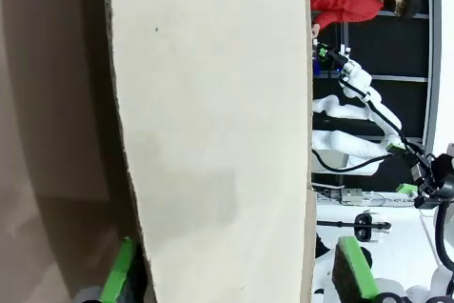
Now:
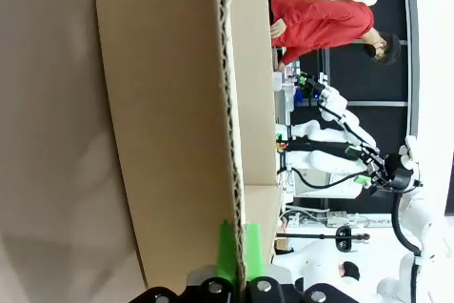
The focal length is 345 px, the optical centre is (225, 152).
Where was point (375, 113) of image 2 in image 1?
[395, 89]
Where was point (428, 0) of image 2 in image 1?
out of view
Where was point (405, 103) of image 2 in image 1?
[426, 79]
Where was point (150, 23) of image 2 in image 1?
out of view
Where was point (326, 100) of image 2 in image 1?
[349, 75]
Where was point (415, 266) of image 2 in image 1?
[452, 284]
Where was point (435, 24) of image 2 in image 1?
out of view
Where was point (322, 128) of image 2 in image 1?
[341, 103]
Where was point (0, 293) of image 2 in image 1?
out of view
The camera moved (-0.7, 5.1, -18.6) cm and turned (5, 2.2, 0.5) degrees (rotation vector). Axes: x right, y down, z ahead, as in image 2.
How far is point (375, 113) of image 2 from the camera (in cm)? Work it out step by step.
Same point in image 1: (395, 89)
Lens distortion: too large to triangulate
Depth by eye: about 469.3 cm
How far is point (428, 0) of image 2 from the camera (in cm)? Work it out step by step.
Same point in image 1: out of view, so can't triangulate
Depth by eye: about 374.1 cm
